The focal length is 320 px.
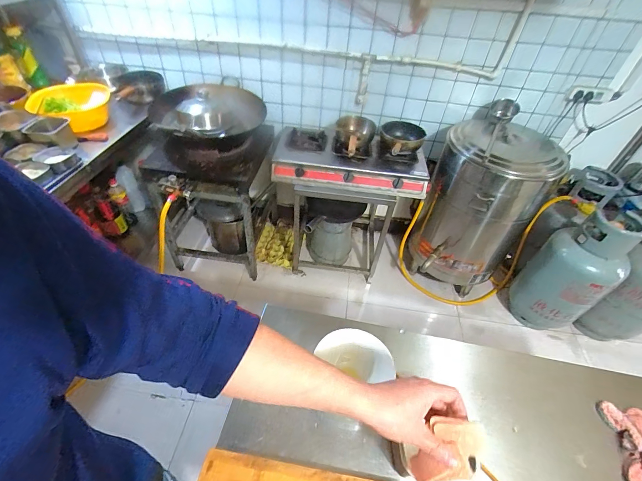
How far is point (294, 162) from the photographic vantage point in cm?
144.2

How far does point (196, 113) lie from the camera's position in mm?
1318

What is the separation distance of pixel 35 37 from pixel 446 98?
1.889 m

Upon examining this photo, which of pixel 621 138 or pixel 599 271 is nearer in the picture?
pixel 599 271

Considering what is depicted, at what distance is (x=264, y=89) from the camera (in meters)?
1.585

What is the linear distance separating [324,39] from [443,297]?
149.4 cm

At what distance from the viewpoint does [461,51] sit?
4.581ft

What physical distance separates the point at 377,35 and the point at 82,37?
1360 mm

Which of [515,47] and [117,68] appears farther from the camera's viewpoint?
[117,68]

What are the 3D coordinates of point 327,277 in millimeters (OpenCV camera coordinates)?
(41, 221, 1869)

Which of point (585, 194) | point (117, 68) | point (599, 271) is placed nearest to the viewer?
point (599, 271)

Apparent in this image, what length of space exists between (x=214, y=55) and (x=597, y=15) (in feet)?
5.283

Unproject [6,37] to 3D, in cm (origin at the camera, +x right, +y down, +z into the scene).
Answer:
(-133.2, -85.9, 134.3)

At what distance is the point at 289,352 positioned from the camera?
405 mm

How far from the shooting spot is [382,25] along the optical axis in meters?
1.399

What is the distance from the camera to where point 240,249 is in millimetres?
1883

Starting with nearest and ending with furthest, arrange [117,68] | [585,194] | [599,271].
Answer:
[599,271] → [585,194] → [117,68]

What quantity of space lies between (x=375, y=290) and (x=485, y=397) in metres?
1.262

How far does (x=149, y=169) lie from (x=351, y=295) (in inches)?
47.75

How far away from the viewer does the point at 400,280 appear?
1.925 meters

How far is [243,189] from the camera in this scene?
54.25 inches

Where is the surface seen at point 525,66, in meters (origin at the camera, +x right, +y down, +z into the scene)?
(0.897, -0.764, 1.391)

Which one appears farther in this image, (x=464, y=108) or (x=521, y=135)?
(x=464, y=108)
